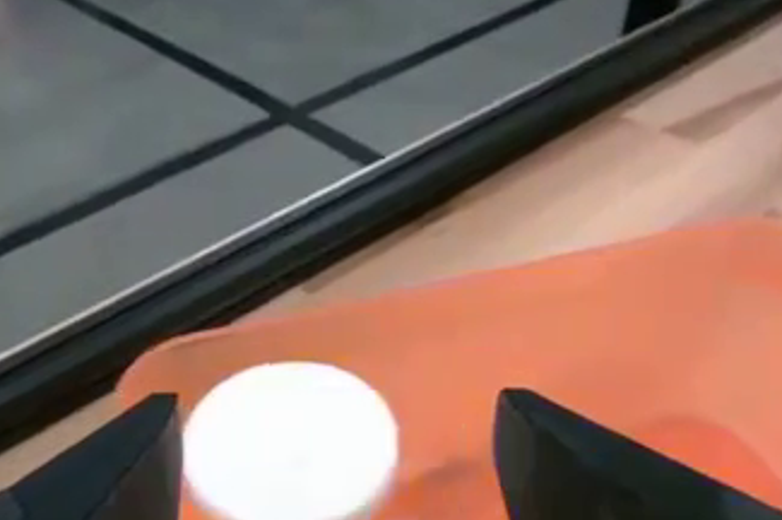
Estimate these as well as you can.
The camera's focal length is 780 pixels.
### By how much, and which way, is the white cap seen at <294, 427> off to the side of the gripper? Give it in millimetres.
Left by 6 millimetres.

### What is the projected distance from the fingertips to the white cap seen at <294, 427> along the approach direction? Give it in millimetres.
~52 millimetres.

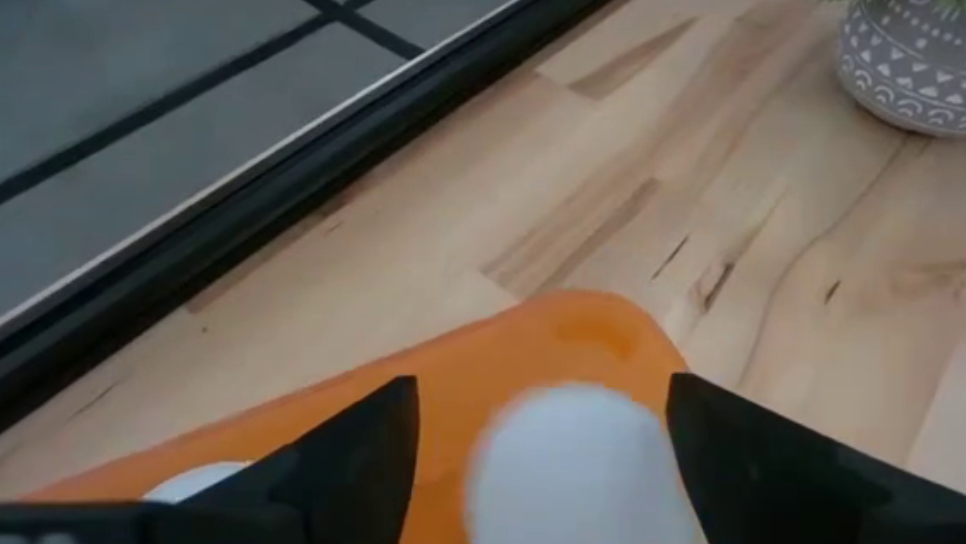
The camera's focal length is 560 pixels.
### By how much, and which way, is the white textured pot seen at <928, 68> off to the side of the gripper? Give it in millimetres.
Right by 170 millimetres.

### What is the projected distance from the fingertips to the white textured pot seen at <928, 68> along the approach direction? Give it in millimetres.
~156 millimetres.

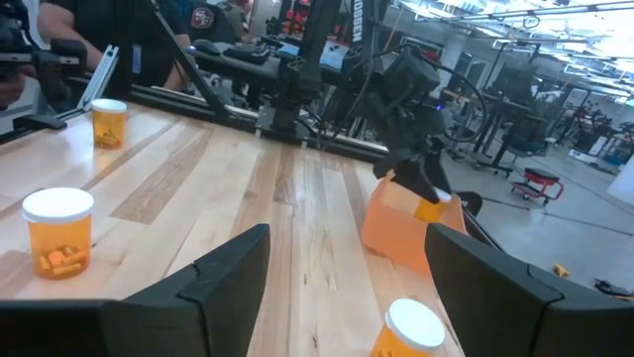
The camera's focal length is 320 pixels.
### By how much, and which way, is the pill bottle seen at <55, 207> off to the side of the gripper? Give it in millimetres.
Left by 217 millimetres.

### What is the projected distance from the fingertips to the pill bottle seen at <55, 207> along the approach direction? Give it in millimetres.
~132 millimetres.

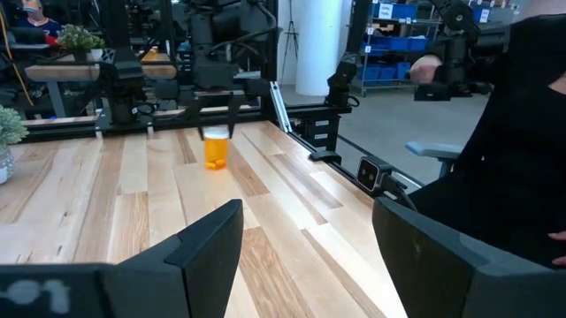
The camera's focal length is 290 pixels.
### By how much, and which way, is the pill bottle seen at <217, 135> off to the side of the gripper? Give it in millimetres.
Left by 134 millimetres.

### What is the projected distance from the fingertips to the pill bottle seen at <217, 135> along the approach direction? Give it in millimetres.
~405 millimetres.

